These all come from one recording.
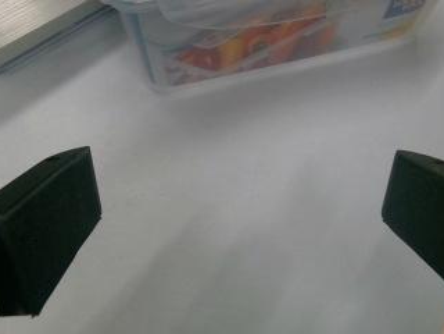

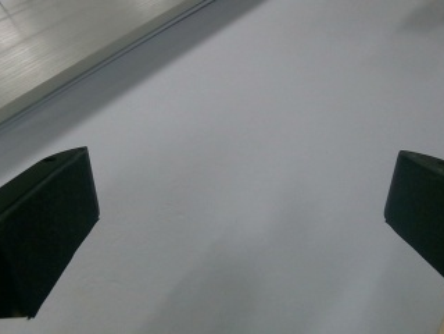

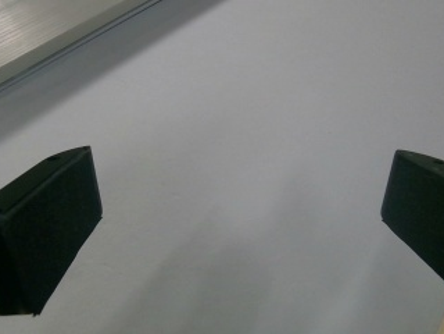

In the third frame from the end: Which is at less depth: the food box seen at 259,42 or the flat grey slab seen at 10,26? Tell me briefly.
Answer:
Should be the food box.
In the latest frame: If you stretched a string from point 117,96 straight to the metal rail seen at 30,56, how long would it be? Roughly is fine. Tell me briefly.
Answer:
It's about 7 centimeters.
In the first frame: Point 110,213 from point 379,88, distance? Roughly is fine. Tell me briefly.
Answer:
Best guess: 16 centimeters.
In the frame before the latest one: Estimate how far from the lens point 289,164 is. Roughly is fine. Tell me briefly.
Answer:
Approximately 18 centimeters.
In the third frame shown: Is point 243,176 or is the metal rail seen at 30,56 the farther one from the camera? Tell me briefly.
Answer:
That would be the metal rail seen at 30,56.
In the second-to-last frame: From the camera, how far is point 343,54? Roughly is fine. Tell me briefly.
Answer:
Around 24 centimeters.
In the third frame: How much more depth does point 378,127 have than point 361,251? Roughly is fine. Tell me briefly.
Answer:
Point 378,127 is 4 centimeters farther back.
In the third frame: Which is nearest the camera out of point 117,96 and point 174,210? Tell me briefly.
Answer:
It looks like point 174,210 is nearer.
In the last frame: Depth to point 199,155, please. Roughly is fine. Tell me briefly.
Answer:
About 17 centimeters from the camera.
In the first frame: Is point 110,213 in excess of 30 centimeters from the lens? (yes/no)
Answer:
No.
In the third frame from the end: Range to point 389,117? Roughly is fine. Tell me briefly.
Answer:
17 centimeters.
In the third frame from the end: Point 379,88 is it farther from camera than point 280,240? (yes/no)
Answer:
Yes.
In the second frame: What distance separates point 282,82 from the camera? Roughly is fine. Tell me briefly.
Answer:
It's roughly 22 centimeters from the lens.
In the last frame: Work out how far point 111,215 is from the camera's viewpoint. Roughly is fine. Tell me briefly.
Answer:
Estimated at 15 centimeters.
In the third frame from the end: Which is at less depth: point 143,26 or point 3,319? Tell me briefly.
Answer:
That's point 3,319.
